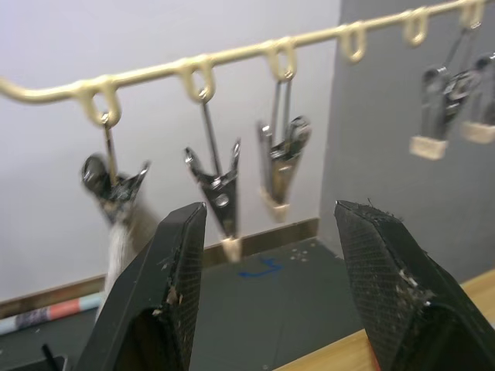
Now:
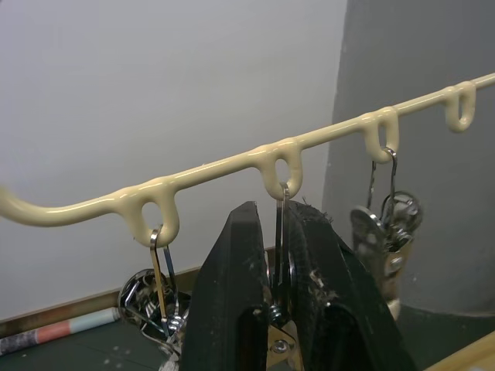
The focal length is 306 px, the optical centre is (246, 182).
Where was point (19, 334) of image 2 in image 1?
[33, 311]
